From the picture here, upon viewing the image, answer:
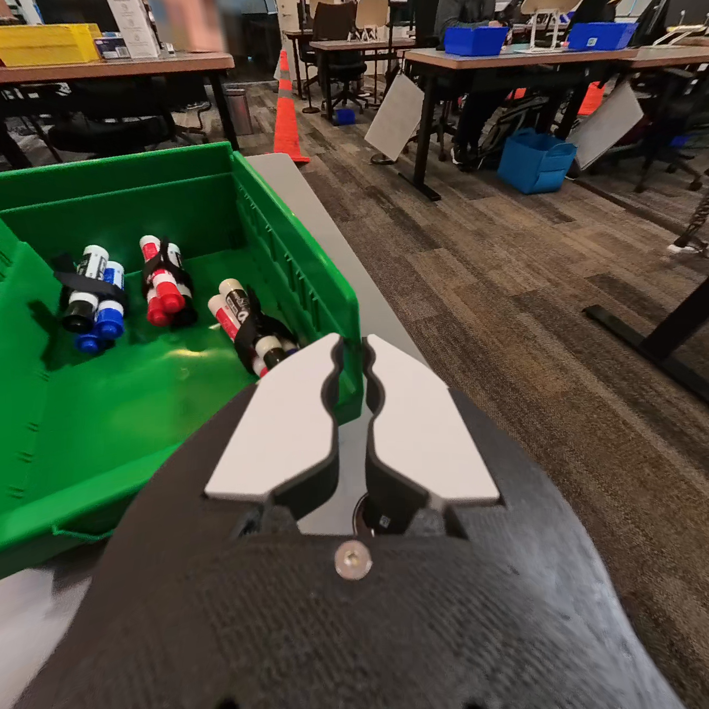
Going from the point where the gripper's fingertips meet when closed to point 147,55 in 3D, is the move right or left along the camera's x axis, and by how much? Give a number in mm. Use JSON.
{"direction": "left", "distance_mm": 891}

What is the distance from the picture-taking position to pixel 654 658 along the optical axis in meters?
0.615

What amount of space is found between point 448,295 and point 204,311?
51.19 inches

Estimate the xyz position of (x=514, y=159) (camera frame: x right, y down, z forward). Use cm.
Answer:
(117.2, -142.9, 217.8)

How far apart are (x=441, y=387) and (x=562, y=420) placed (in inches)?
43.61

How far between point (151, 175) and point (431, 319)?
3.795 feet

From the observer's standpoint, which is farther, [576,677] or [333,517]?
[333,517]

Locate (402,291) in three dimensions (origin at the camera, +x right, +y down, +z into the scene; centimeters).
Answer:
(23.3, -30.4, 143.6)

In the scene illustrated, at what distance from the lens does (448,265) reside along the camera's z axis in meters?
1.577

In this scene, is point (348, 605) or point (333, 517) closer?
point (348, 605)

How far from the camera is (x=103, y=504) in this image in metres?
0.123

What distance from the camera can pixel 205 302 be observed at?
0.920 feet

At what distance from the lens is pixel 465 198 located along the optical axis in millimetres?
2136

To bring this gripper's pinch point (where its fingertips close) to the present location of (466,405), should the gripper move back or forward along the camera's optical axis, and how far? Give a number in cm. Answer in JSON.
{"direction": "back", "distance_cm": 5.6}

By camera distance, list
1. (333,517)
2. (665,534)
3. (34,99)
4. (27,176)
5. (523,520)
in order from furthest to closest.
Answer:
(34,99) > (665,534) > (27,176) > (333,517) > (523,520)

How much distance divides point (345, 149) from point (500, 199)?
5.632ft

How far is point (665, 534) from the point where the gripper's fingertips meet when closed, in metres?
1.102

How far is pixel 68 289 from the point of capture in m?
0.260

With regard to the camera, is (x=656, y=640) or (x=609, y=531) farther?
(x=609, y=531)

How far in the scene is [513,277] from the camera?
4.890 feet

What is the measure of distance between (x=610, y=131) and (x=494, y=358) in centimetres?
216.8

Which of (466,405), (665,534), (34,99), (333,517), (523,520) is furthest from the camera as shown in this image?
(34,99)

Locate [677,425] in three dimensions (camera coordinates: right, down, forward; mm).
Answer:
(1029, 228, 949)

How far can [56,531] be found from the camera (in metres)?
0.119

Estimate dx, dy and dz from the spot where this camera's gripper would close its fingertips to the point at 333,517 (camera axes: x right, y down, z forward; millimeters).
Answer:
(-11, 97, 18)

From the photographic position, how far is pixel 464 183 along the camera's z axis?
2309 millimetres

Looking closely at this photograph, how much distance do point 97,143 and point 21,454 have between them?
2.138m
